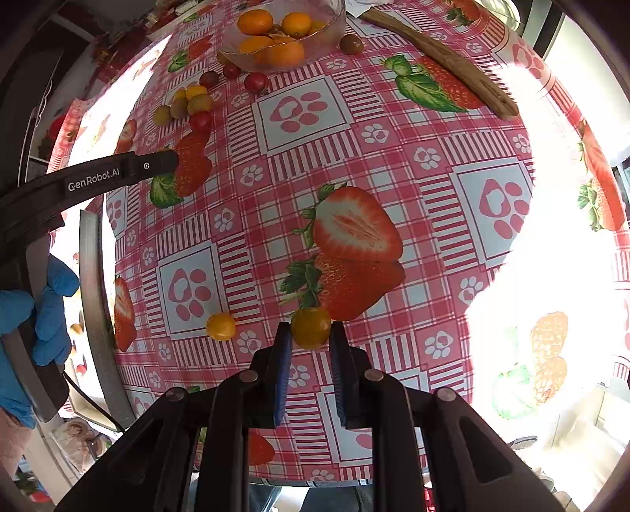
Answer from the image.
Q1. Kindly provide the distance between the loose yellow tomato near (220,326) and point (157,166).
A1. approximately 12.8cm

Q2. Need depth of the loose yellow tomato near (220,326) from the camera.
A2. approximately 15.7cm

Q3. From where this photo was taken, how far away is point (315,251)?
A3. approximately 15.9cm

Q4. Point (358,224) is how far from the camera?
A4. approximately 15.2cm

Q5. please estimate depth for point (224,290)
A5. approximately 17.5cm

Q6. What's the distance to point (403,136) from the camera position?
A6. approximately 14.7cm

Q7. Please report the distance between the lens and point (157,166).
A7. approximately 14.2cm

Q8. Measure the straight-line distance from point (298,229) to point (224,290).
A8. approximately 7.2cm

